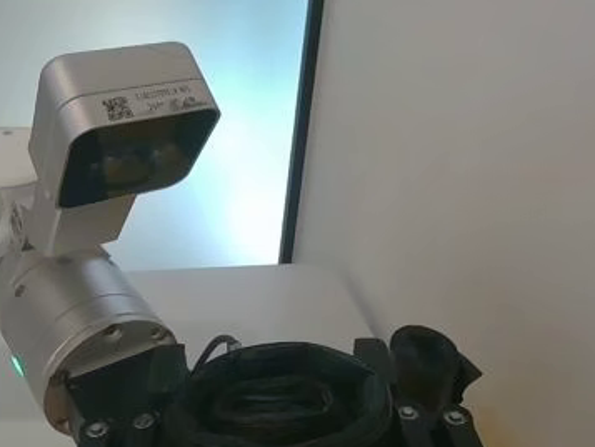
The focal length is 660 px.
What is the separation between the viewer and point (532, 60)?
0.43 metres

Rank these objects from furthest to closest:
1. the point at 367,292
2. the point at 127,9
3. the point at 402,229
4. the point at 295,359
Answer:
the point at 127,9, the point at 367,292, the point at 402,229, the point at 295,359

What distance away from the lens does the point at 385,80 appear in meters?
0.66

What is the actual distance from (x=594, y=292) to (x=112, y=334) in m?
0.28

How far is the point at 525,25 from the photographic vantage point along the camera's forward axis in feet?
1.44

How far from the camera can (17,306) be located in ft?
0.80

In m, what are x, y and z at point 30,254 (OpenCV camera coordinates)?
(-0.103, 0.012, 0.246)

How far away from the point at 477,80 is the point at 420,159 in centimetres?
10.7

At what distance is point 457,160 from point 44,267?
361 millimetres

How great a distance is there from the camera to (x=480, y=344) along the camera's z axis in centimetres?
49.4

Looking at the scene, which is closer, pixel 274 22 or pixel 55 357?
pixel 55 357

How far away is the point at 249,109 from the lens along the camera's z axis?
0.92 m

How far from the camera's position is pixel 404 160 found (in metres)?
0.62

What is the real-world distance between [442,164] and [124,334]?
1.230 feet

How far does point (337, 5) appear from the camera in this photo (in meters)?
0.78

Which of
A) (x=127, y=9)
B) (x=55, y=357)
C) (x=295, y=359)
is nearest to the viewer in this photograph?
(x=295, y=359)

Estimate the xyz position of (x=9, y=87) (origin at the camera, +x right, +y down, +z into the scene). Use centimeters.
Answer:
(-38.5, -18.2, 84.9)

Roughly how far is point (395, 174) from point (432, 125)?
0.09 m

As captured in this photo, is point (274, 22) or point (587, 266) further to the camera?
point (274, 22)

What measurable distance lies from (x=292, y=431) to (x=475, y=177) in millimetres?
393

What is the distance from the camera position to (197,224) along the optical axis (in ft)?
3.30

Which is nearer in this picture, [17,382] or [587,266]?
[587,266]

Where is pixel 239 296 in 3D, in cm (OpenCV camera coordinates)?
(-6.5, 8.0, 71.6)
